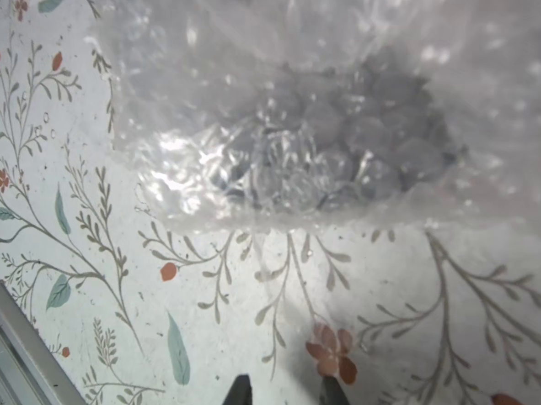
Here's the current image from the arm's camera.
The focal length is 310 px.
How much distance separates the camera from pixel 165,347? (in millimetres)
141 mm, roughly.
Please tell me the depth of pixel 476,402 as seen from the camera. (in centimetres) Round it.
The camera is 8 cm from pixel 476,402.
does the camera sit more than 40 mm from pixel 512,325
yes
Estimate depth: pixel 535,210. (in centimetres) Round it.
It's 7 cm away.
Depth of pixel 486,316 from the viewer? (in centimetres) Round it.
Around 8 cm.
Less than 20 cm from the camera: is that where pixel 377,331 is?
yes
